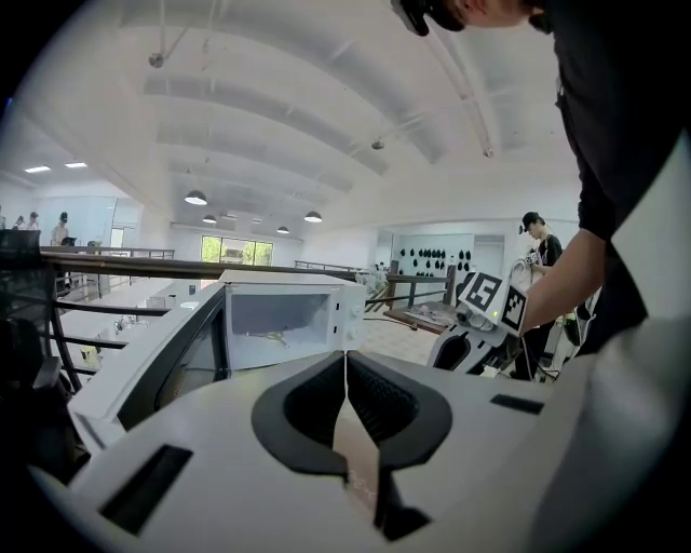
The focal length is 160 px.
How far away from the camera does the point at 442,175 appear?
2883 mm

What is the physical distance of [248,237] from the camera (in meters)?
5.206

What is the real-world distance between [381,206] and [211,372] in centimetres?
450.1

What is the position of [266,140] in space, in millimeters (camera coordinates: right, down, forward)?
(-1637, -2778, 2626)

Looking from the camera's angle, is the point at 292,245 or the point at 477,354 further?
the point at 292,245

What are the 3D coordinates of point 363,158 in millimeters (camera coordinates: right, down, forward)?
(412, -2674, 3269)

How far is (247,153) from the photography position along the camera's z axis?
2857 millimetres

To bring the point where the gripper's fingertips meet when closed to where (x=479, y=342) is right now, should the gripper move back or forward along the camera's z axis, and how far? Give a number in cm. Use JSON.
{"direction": "forward", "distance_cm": 7.4}

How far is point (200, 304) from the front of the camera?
0.544 ft

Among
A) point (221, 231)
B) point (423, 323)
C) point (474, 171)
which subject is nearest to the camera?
point (423, 323)

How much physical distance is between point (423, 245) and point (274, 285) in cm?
547.8

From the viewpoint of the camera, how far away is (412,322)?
3.222 ft

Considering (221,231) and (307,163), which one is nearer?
(307,163)

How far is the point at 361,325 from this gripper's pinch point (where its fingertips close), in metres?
0.459

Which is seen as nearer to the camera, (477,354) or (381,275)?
(477,354)

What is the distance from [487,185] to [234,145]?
513.7 centimetres

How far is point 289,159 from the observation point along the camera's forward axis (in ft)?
10.687

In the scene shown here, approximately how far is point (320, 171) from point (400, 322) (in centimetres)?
418.8

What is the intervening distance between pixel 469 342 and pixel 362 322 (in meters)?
0.377

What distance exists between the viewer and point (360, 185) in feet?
14.681

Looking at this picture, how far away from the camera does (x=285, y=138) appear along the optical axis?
2.662 metres

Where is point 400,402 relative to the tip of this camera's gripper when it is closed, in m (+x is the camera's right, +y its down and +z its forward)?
(0.017, 0.005, -0.048)

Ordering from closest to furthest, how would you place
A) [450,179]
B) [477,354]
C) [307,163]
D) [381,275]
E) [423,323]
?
[477,354] → [381,275] → [423,323] → [450,179] → [307,163]

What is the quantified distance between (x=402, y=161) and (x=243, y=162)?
3721 millimetres

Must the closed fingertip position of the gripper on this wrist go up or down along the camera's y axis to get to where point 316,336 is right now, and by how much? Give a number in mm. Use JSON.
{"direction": "down", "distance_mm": 170}

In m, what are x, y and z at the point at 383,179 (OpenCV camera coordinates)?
(1.020, -2.522, 3.918)

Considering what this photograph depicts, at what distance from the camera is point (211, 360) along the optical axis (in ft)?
0.796
